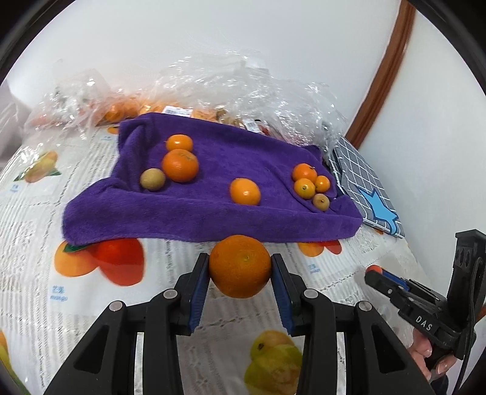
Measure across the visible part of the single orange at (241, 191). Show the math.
Actual span ~ 3.4 cm
Edge pixels: (229, 190), (260, 193)
Span in the image = sqrt((260 - 229)**2 + (193 - 190)**2) = 31 px
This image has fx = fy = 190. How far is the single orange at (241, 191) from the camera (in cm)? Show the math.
Distance from the camera = focal length * actual span / span in the image = 190 * 3.4 / 31 = 20.8 cm
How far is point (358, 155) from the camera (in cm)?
48.0
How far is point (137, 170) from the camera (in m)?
0.173
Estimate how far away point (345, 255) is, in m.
0.229
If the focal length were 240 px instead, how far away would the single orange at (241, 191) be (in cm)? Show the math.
Distance from the camera = focal length * actual span / span in the image = 240 * 3.4 / 31 = 26.3 cm
